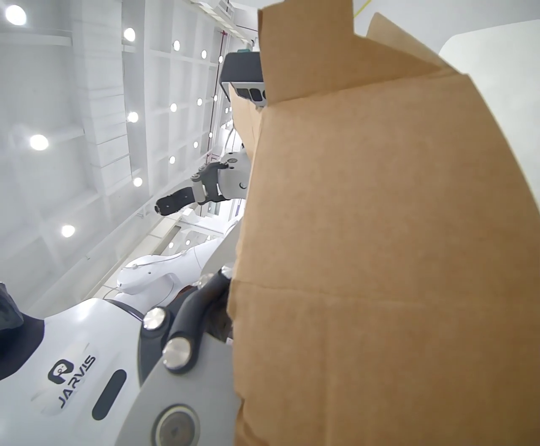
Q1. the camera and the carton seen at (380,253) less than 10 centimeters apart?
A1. Yes

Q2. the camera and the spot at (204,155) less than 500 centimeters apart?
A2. No

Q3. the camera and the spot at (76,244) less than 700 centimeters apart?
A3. Yes

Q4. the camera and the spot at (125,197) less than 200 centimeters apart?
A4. No

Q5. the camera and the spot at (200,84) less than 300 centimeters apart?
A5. No

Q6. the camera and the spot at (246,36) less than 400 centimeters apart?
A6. No

